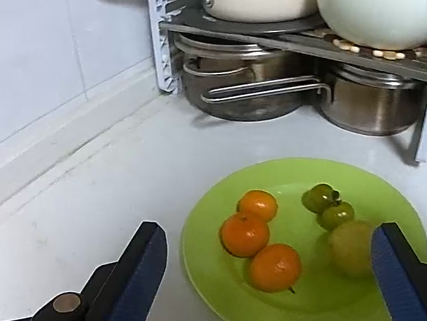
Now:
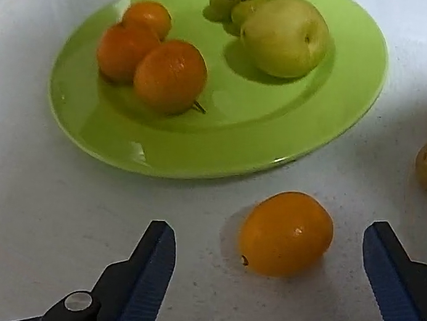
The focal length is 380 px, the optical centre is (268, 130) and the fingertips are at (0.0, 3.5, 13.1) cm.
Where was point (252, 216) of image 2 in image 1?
out of view
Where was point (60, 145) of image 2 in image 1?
[184, 286]
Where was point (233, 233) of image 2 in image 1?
out of view
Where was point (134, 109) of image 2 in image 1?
[243, 279]
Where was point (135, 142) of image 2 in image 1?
[244, 308]
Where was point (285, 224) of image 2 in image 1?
out of view
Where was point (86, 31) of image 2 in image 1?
[208, 199]
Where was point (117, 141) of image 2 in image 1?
[231, 304]
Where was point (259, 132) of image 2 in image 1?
[329, 319]
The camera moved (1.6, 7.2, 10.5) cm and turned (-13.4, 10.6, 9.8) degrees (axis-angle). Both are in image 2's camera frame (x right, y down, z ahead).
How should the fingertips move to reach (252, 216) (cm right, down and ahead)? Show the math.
Same point in image 1: out of view, so can't triangulate
Estimated depth: about 14.5 cm
Right of the camera = (x - centre x) * depth / focal length = (252 - 268) * 14.5 / 380 = -0.6 cm
Down from the camera = (y - centre y) * depth / focal length = (216 - 130) * 14.5 / 380 = 3.3 cm
Offset = (right, down, depth) - fingertips = (-0.6, 3.3, 14.5) - (0.0, 3.5, 13.1) = (-0.6, -0.2, 1.4) cm
Would the fingertips close on that exact spot? maybe
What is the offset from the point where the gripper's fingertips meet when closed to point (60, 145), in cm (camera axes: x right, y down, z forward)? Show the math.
Same point in image 1: (184, 286)
Lens distortion: too large to triangulate
Estimated depth: about 20.3 cm
Right of the camera: about -12.5 cm
Down from the camera: about 0.9 cm
Offset = (right, down, depth) - fingertips = (-12.5, 0.9, 20.3) - (0.0, 3.5, 13.1) = (-12.5, -2.6, 7.2) cm
Would the fingertips close on that exact spot? no
